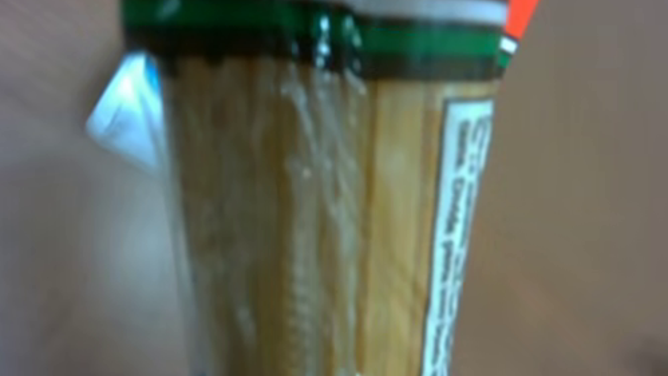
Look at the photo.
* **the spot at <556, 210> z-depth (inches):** 18.4
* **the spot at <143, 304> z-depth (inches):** 11.3
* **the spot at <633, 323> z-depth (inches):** 24.5
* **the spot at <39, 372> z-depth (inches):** 9.9
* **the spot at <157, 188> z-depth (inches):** 11.9
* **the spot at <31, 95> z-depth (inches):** 10.4
